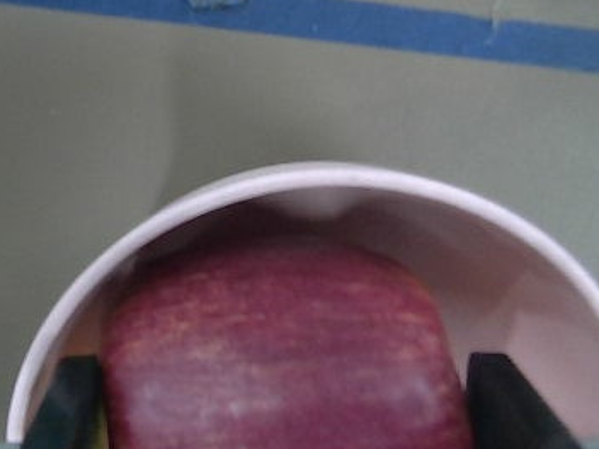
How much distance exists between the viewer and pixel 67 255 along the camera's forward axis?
0.618 feet

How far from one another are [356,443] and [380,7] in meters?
0.096

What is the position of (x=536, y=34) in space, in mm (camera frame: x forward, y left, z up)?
(186, -54, 43)

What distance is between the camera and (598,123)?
0.639 feet

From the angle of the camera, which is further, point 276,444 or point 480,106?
point 480,106

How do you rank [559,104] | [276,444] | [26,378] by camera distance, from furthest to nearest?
[559,104]
[26,378]
[276,444]

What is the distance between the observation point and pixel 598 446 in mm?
119

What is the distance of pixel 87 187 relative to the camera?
0.602 feet

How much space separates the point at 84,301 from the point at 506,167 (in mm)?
104

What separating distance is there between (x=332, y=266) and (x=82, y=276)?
0.060 m

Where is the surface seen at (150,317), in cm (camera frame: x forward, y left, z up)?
(14.3, 2.7, -1.7)

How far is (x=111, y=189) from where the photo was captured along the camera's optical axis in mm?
184

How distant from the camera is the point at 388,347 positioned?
5.54 inches

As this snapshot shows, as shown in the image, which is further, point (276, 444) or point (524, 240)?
point (524, 240)

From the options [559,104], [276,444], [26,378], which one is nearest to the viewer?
[276,444]

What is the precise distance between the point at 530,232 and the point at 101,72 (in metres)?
0.105

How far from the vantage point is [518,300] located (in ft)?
0.645

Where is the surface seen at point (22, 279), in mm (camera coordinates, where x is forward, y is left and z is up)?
(189, 67, -14)

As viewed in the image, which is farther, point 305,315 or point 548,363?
point 548,363

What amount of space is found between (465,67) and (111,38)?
0.081 metres

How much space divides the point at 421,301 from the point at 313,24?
67 mm

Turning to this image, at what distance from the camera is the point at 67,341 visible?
0.582 feet

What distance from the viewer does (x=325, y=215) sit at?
184mm
